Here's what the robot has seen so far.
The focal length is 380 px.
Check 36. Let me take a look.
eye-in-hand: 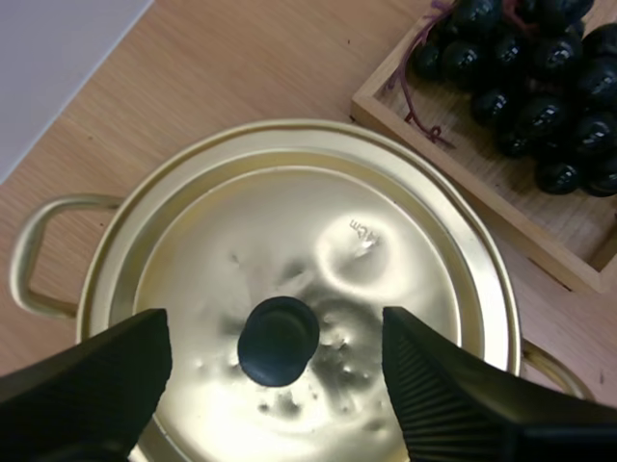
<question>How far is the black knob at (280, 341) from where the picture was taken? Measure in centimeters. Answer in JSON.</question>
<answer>{"result_cm": 12}</answer>
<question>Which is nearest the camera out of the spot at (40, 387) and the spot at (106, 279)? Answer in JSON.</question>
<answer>{"result": "spot at (40, 387)"}</answer>
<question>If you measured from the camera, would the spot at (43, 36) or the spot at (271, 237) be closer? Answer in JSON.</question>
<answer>{"result": "spot at (271, 237)"}</answer>
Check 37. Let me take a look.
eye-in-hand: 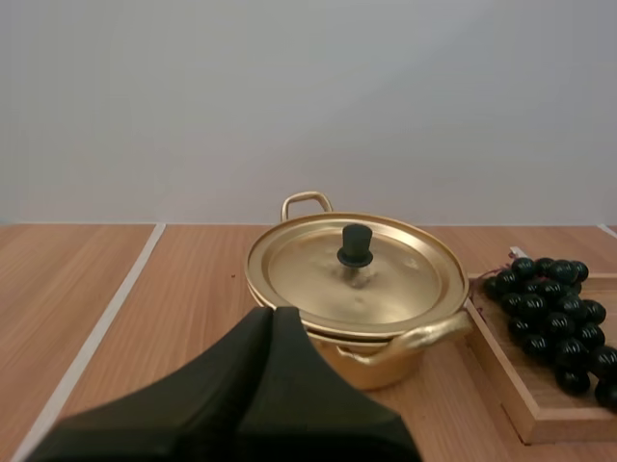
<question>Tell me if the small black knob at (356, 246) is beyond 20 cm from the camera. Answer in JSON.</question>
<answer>{"result": true}</answer>
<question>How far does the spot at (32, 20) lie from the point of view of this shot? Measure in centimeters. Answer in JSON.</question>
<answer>{"result_cm": 37}</answer>
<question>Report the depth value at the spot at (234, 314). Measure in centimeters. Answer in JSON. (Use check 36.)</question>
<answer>{"result_cm": 15}</answer>
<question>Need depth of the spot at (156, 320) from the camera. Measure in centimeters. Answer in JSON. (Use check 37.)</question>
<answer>{"result_cm": 33}</answer>
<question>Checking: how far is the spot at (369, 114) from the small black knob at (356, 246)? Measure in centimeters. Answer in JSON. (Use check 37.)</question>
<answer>{"result_cm": 22}</answer>
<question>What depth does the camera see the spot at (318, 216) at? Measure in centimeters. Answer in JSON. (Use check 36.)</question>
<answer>{"result_cm": 15}</answer>
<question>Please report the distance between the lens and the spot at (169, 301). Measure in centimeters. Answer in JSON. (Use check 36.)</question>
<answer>{"result_cm": 15}</answer>
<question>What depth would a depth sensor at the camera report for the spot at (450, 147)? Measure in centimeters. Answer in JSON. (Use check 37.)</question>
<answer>{"result_cm": 47}</answer>
